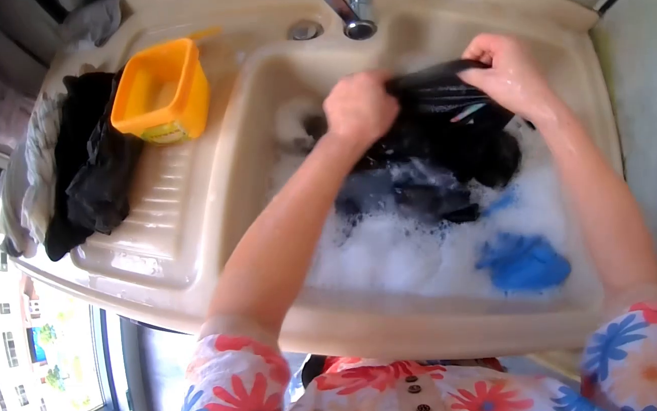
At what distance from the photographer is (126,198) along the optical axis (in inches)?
15.79

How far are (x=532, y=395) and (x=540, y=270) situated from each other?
0.280 m

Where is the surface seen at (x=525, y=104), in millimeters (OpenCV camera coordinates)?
(170, -93, 225)

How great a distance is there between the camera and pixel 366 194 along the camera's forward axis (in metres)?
0.497

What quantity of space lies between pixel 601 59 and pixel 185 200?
73.8 centimetres

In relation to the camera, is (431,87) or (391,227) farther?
(391,227)

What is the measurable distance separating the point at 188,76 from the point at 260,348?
0.313 metres

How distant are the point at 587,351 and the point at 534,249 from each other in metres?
0.252

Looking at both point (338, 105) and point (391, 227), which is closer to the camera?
point (338, 105)

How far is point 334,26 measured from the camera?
0.428 metres

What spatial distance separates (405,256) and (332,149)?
0.233 meters

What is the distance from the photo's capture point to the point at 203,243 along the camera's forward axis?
15.40 inches

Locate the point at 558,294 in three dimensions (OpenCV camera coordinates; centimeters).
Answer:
(36.3, 14.3, 38.4)

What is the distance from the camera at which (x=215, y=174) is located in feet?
1.310

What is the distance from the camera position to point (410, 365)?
0.970 ft

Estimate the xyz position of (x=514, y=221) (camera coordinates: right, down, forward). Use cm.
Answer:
(30.0, 2.4, 44.1)

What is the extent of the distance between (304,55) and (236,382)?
1.393 ft

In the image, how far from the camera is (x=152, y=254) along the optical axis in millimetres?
404

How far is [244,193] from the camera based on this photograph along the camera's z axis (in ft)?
1.423

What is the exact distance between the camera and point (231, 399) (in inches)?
6.94
